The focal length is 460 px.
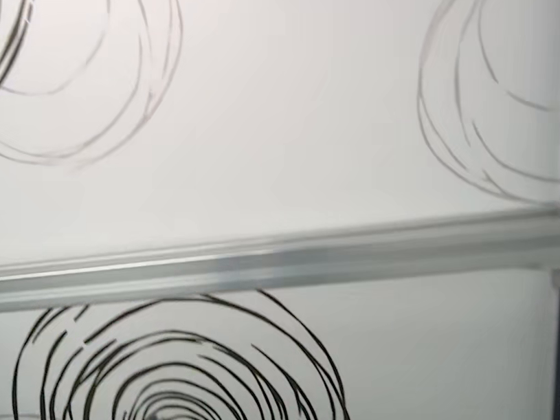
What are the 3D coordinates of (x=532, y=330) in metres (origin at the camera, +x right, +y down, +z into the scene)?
(0.184, 0.086, 0.445)

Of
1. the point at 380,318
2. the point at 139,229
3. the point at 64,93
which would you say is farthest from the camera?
the point at 380,318

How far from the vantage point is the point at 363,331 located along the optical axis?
43.1cm

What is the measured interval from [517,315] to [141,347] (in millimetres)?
305

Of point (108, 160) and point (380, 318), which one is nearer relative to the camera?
point (108, 160)

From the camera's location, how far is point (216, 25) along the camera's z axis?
0.340m

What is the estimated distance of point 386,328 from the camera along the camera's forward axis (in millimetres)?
432

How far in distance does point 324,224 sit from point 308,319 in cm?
8.1

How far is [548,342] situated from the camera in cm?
44.9

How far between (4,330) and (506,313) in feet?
1.401

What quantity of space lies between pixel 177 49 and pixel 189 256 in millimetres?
150

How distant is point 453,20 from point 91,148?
278 millimetres

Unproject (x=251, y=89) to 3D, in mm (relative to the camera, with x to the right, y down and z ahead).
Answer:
(-24, -87, 358)

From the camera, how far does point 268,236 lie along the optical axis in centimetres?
39.1

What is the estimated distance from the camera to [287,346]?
428 mm

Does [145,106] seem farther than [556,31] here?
No

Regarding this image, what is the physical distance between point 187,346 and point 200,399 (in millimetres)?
51

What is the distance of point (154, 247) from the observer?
379mm

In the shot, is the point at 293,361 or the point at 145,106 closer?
the point at 145,106

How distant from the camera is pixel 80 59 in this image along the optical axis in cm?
32.8

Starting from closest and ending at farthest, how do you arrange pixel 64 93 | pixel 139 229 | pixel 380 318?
pixel 64 93, pixel 139 229, pixel 380 318

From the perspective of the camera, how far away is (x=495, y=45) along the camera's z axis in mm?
378

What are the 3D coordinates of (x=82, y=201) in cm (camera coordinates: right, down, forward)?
(-16.4, -0.6, 36.1)
